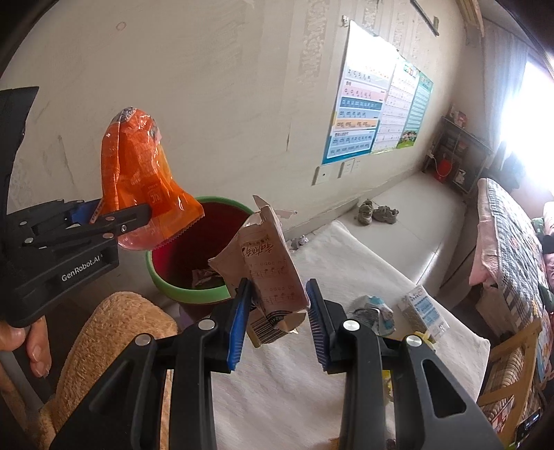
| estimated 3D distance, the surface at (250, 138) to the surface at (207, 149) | 12.4 cm |
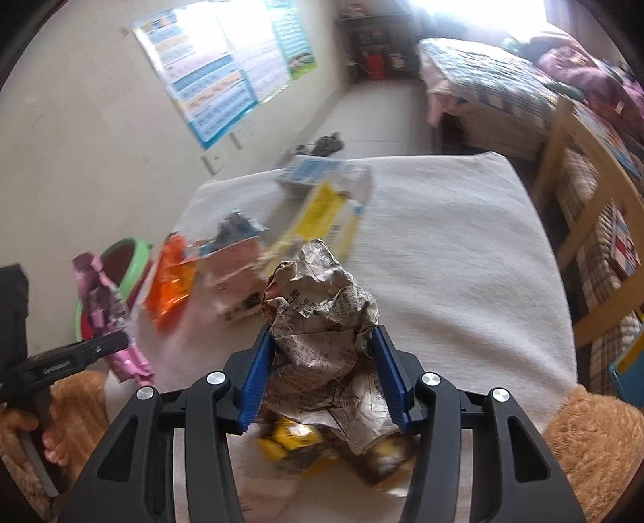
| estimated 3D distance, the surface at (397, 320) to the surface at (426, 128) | 135.8 cm |
